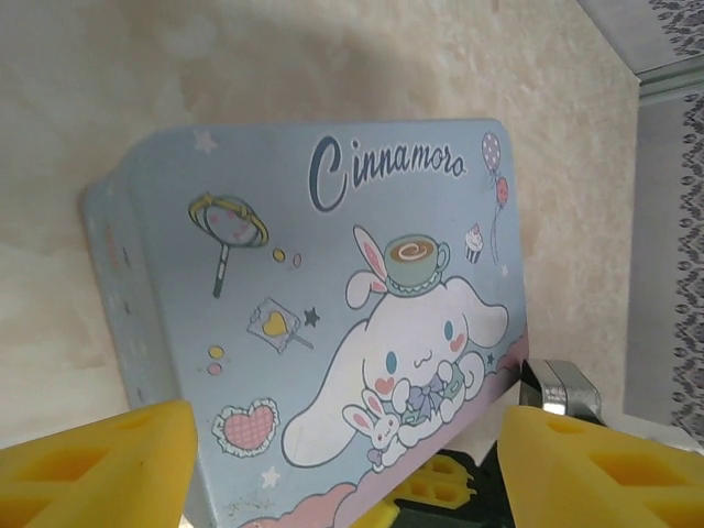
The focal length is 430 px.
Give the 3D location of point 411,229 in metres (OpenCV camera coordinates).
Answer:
(0.025, -0.014, 0.159)

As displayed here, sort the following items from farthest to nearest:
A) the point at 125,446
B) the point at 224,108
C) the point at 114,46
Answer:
the point at 224,108
the point at 114,46
the point at 125,446

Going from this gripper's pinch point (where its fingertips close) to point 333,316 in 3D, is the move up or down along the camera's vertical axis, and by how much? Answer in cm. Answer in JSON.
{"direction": "up", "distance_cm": 1.9}

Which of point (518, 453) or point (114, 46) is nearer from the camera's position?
point (518, 453)

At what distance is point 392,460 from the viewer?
154mm

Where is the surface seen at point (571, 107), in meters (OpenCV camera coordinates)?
(0.232, -0.164, 0.438)

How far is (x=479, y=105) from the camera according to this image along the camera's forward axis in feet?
1.065

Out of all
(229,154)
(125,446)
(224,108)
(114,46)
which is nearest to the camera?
(125,446)

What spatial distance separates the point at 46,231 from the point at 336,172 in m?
0.103

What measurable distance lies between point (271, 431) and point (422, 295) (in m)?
0.075

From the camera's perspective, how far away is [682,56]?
0.585 meters

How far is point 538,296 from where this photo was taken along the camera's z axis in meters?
0.394

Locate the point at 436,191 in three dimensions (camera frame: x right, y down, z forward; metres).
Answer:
(0.036, -0.029, 0.168)

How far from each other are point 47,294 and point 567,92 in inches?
18.49

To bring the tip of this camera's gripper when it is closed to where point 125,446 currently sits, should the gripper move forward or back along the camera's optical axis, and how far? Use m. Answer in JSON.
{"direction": "back", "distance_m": 0.023}

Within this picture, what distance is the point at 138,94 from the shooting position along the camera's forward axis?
167 millimetres

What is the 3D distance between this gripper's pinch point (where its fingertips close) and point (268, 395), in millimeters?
34

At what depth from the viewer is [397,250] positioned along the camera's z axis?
0.154 m

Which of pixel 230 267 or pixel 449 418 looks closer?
pixel 230 267

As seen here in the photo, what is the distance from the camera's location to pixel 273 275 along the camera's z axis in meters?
0.120

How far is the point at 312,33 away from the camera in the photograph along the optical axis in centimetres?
22.2

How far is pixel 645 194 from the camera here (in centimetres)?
63.1

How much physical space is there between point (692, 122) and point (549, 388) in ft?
2.086

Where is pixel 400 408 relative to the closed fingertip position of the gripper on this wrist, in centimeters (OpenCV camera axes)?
(2.0, 1.7, 6.3)

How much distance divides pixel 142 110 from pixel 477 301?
15.8 cm

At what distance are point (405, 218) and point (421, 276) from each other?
0.076 ft

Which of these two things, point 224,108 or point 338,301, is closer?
point 338,301
